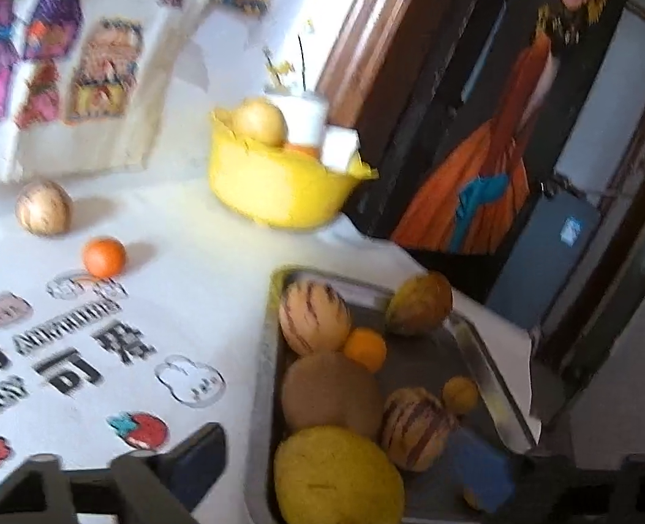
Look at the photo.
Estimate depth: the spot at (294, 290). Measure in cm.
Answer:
Roughly 32.2 centimetres
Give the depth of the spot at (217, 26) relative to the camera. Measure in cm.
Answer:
Roughly 47.9 centimetres
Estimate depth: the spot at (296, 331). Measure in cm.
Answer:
Roughly 30.8 centimetres
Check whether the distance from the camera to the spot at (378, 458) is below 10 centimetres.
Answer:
Nope
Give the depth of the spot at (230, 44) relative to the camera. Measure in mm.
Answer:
Roughly 517 millimetres
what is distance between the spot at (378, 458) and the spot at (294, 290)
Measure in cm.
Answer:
Roughly 16.1 centimetres
